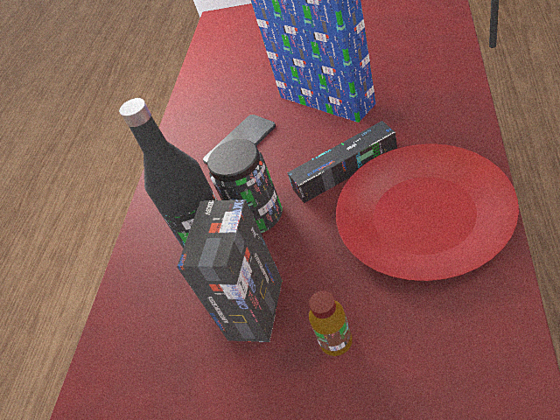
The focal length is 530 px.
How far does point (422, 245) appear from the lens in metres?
0.751

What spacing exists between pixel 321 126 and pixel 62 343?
1134 millimetres

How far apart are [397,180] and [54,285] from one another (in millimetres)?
1379

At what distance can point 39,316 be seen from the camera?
174.0 cm

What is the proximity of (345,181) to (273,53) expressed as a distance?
28.8 centimetres

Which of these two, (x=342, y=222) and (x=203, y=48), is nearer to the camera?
(x=342, y=222)

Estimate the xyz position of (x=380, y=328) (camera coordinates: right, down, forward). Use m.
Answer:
(0.130, 0.154, 0.689)

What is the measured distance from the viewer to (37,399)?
1.540m

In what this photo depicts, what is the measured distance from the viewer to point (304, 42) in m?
0.903

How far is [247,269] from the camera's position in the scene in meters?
0.645

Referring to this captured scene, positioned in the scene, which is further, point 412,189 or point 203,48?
point 203,48

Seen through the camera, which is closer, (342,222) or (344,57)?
(342,222)

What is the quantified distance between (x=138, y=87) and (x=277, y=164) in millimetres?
1754

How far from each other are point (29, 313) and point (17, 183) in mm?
706

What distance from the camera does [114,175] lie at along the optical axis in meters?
2.119

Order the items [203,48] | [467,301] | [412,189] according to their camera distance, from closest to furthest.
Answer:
[467,301] < [412,189] < [203,48]

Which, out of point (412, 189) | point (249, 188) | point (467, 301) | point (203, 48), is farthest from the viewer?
point (203, 48)

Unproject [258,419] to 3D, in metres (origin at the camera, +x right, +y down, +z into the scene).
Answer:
(-0.026, 0.256, 0.653)

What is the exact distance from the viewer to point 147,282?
2.761ft

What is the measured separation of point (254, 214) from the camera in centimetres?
80.8

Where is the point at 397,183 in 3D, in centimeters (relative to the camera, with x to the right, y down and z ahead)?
(18.7, -4.2, 83.9)

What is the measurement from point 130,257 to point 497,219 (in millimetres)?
572

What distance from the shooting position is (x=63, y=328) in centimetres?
168.3
